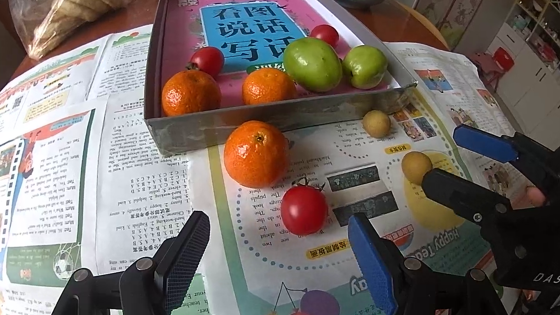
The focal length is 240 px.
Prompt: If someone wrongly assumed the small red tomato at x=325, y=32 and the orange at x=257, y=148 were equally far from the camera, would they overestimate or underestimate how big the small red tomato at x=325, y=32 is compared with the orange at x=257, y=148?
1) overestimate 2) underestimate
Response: 2) underestimate

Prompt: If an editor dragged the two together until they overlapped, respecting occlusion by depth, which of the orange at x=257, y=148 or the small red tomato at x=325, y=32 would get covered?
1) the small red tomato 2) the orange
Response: 1) the small red tomato

